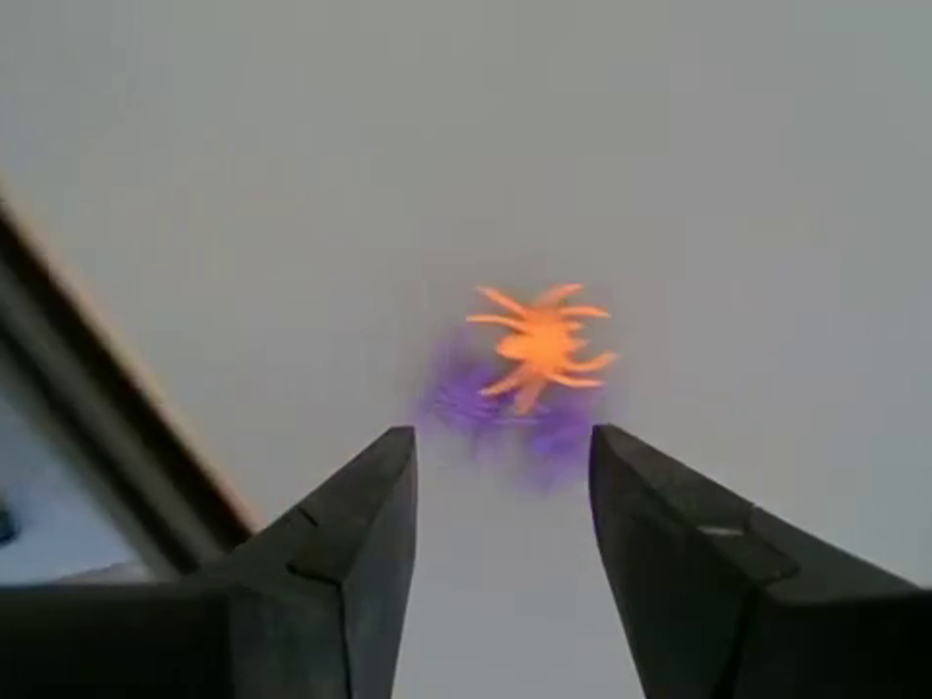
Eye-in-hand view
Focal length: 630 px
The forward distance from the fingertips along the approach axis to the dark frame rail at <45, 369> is 5.5 cm.
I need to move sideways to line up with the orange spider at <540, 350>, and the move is 1.3 cm to the right.
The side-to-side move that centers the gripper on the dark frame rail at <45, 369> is 11.6 cm to the left.
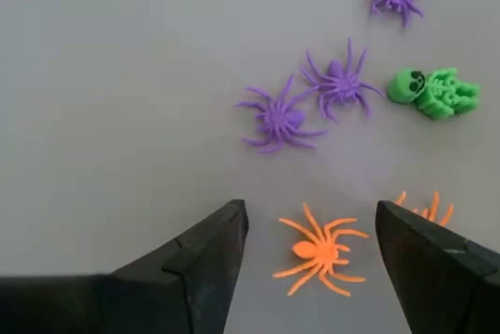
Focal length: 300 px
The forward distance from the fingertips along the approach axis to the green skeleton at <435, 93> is 1.5 cm.
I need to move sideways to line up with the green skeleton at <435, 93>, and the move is 4.6 cm to the right.
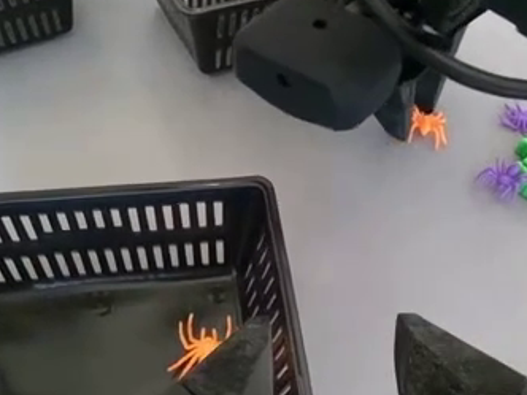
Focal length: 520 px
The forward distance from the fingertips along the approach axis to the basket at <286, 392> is 5.2 cm.
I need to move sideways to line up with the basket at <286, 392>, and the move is 0.9 cm to the left.
